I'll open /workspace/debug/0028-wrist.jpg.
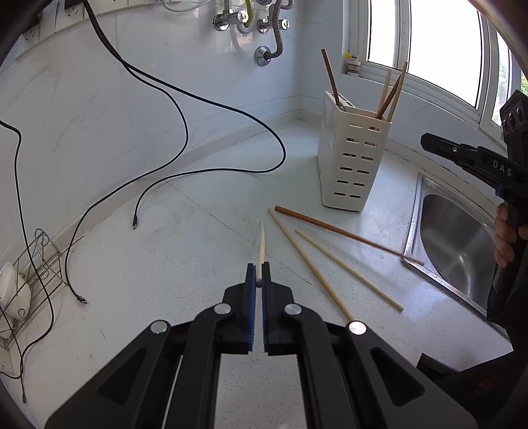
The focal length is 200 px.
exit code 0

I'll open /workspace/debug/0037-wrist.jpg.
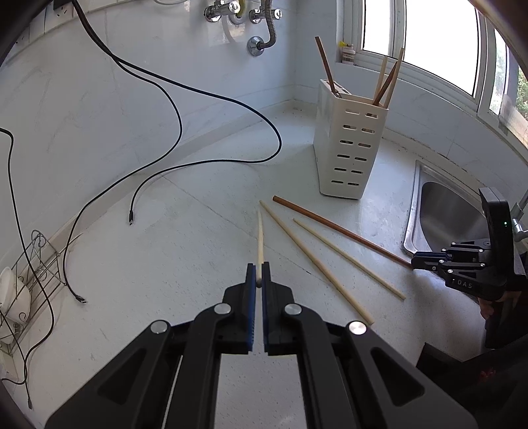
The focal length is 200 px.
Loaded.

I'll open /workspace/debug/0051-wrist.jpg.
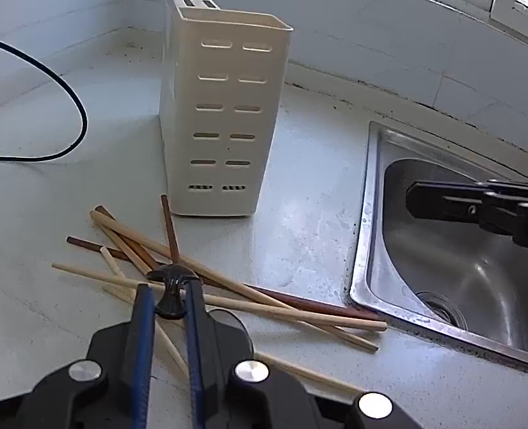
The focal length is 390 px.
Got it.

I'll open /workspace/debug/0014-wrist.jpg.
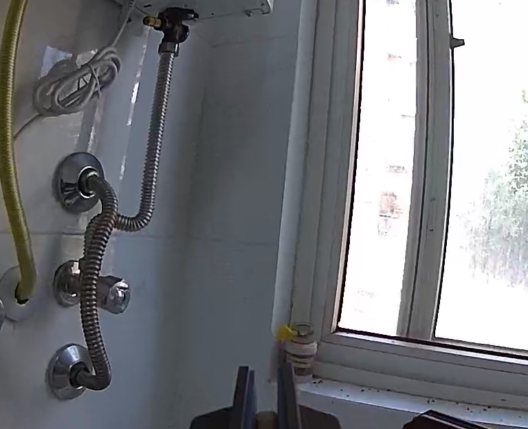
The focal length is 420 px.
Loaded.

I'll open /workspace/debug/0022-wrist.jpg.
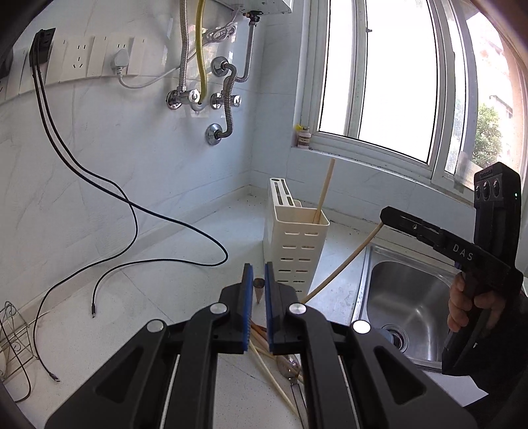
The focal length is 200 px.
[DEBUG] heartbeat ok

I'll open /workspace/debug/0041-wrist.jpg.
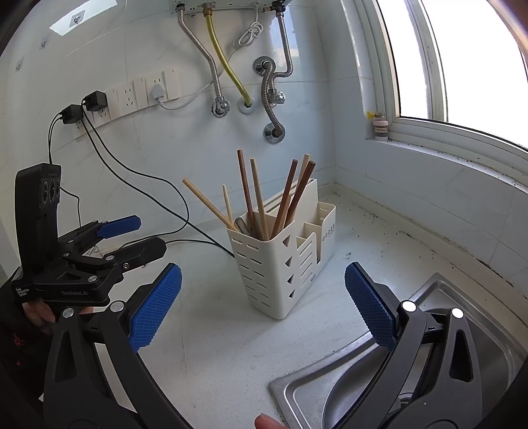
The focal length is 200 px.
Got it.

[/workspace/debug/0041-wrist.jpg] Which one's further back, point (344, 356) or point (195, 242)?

Point (195, 242), by depth.

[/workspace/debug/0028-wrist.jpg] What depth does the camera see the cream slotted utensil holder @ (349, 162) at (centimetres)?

Roughly 26.7 centimeters from the viewpoint.

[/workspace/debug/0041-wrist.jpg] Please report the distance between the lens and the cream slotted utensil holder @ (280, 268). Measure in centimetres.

About 25.6 centimeters.

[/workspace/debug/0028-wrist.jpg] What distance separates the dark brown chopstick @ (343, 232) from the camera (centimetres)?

Roughly 29.6 centimeters.

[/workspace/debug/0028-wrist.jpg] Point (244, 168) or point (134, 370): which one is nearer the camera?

I'd say point (134, 370).

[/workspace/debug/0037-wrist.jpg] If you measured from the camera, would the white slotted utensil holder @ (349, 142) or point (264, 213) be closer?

The white slotted utensil holder @ (349, 142) is the nearer one.

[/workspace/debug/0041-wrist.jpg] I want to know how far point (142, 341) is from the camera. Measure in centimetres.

The depth is 5.4 centimeters.

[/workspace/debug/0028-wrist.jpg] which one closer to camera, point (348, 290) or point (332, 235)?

Point (348, 290).

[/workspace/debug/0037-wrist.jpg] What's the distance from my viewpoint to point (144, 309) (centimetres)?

Approximately 20.6 centimeters.

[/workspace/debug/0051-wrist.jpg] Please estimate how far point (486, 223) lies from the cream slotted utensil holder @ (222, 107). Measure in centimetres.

I'd say 19.1 centimeters.

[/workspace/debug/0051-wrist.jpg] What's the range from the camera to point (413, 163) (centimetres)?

Around 55.7 centimeters.

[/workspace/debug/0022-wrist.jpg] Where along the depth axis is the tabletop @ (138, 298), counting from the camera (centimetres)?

It's about 31.3 centimeters away.

